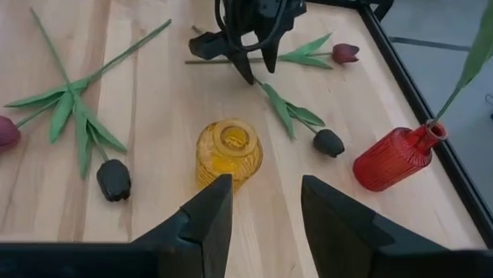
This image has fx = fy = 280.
<question>In the camera image, which way should you move to go from the red vase at column 399, row 155 toward the yellow vase at column 228, row 146, left or right?
A: left
B: right</question>
<answer>A</answer>
<question>Which half of the photo should I crop off to keep the green stem at column 49, row 104, right or left?
A: right
B: left</question>
<answer>A</answer>
<question>In image pixels, stepping by dx = x of the green stem at column 49, row 104 minus x of the yellow vase at column 228, row 146 moves you which way, left or right?
A: right
B: left</question>
<answer>B</answer>
<question>Measuring x from the photo's centre, increasing to the right, is the red vase at column 399, row 155's horizontal error negative or positive?
A: positive
B: negative</question>
<answer>A</answer>
